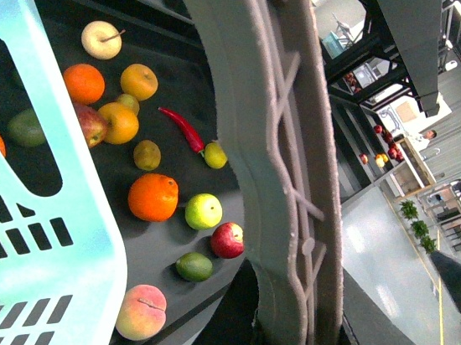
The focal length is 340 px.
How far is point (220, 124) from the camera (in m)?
0.067
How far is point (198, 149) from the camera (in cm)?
87.2
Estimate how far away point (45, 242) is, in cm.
24.2
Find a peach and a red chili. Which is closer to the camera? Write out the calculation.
Peach: at (141, 312), depth: about 49.5 cm
Red chili: at (183, 129), depth: about 86.8 cm
Compare the depths: 49.5 < 86.8
Answer: peach
